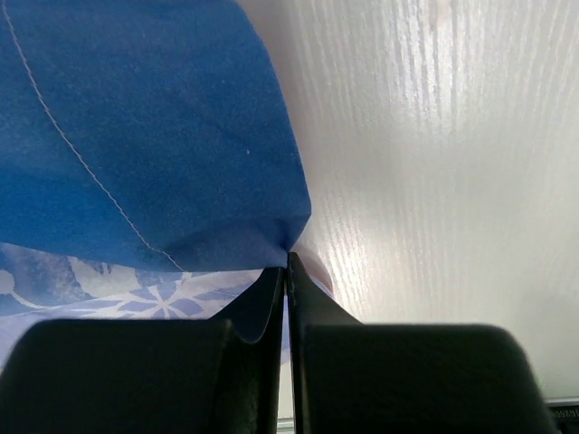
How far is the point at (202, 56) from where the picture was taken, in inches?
3.7 in

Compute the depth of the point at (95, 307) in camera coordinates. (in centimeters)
15.7 cm

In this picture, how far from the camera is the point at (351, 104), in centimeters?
11.1 cm

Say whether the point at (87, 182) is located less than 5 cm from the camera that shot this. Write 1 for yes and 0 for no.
0

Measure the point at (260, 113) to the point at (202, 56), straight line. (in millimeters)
22 mm

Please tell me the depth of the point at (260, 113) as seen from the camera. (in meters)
0.106 m

